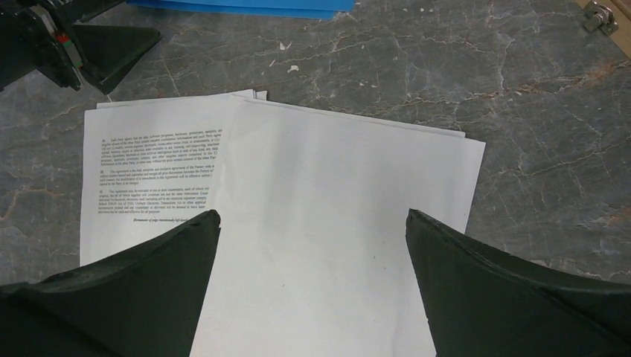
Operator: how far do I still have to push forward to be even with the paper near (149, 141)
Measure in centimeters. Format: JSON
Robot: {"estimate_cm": 15.9}
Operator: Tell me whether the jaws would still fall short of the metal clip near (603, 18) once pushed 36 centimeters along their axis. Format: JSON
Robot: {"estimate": false}
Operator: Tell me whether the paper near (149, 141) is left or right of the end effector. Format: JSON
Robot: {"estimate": "left"}
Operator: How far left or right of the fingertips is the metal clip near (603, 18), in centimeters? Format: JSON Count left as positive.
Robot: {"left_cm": -20.4}
